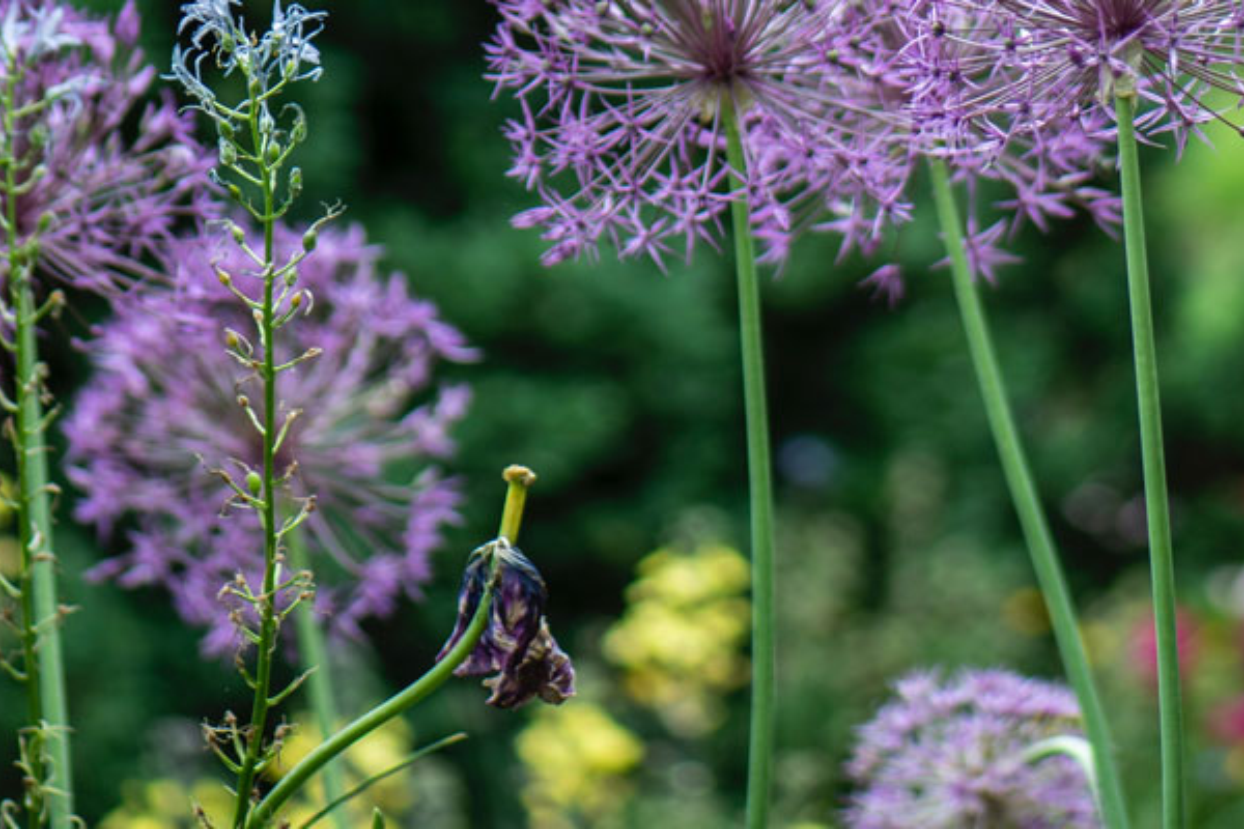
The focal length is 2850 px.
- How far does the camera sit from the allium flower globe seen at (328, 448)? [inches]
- 39.6 in.
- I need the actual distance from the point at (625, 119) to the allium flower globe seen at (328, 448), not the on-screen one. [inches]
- 10.9 in.
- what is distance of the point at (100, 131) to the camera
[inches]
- 30.9 in.
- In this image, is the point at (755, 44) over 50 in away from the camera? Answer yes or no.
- No.
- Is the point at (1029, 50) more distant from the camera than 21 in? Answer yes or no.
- Yes.
